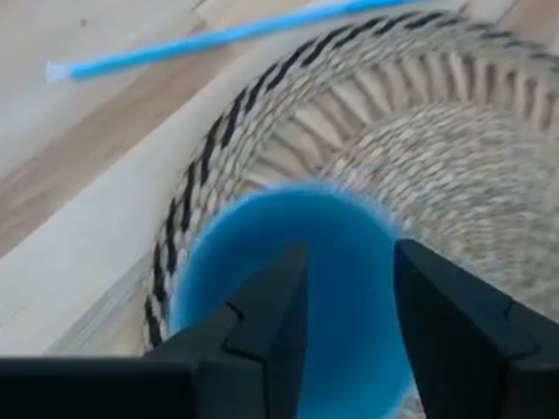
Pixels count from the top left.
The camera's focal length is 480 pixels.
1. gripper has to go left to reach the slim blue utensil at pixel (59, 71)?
Yes
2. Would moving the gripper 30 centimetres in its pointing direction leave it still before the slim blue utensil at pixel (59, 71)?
No
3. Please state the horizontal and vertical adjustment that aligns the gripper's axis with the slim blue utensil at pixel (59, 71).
14.0 centimetres to the left, 2.5 centimetres up
